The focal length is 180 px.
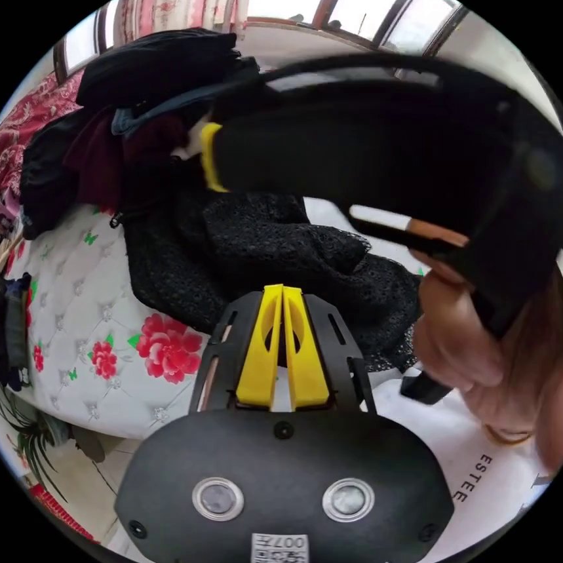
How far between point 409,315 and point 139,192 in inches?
31.31

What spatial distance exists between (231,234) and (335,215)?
33.7cm

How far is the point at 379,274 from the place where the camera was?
40.1cm

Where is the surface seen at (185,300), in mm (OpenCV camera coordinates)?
(-186, 36, 331)

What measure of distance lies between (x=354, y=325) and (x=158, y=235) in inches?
19.71

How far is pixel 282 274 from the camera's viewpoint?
1.072 feet

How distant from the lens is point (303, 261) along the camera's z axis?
1.042ft

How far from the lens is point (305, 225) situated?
1.155 ft

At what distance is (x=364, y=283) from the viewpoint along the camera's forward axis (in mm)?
335

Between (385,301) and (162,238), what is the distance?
0.537 m

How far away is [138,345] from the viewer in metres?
0.354

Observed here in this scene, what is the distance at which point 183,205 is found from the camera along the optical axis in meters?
0.425

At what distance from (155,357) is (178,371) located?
0.227ft

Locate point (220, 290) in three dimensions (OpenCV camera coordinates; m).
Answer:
(-0.121, 0.016, 0.355)

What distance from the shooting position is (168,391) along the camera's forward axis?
334mm

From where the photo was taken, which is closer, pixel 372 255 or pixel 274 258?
pixel 274 258

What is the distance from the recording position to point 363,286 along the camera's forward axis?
0.334m

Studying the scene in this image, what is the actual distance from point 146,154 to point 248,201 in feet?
1.181

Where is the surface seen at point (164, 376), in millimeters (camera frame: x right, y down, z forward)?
(-275, 217, 344)
